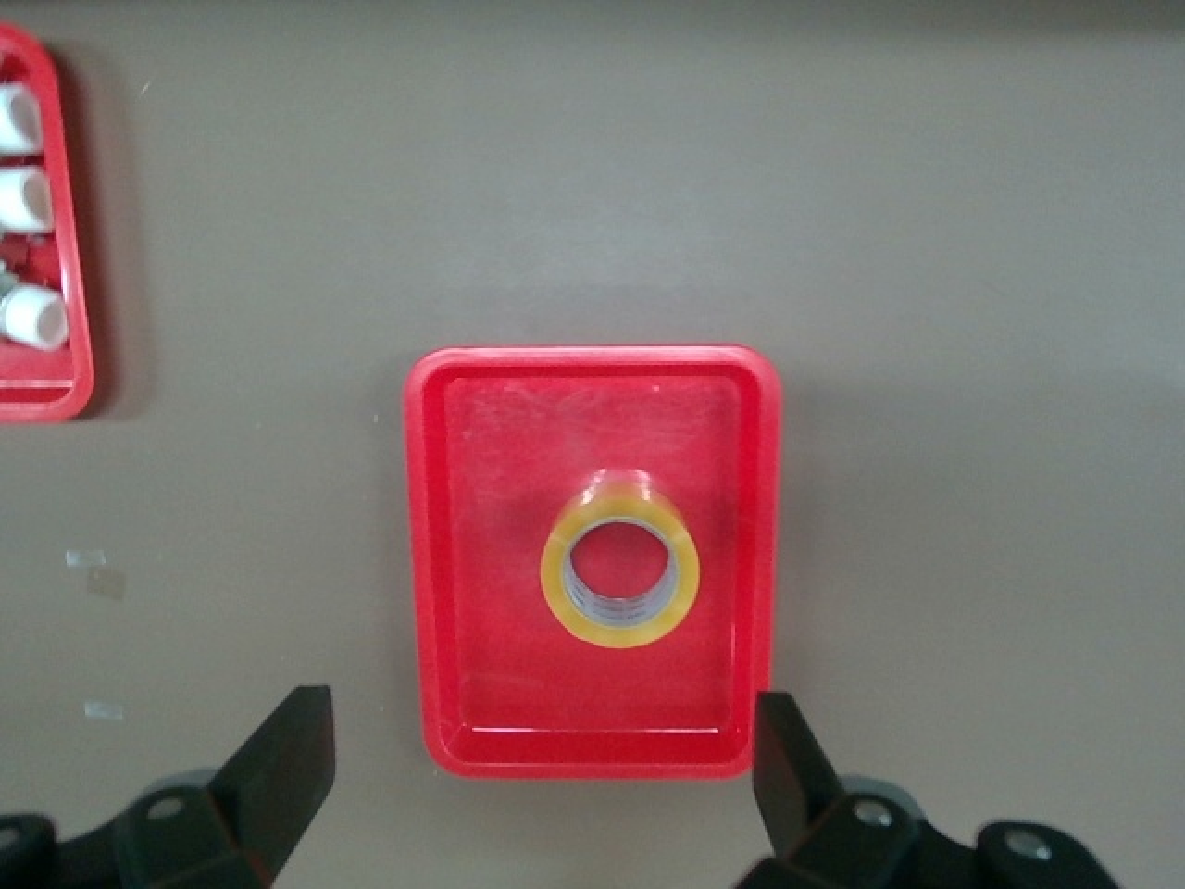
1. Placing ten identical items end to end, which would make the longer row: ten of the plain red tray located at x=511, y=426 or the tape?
the plain red tray
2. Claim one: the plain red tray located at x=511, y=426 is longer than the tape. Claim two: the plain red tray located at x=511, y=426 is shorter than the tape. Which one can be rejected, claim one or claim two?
claim two
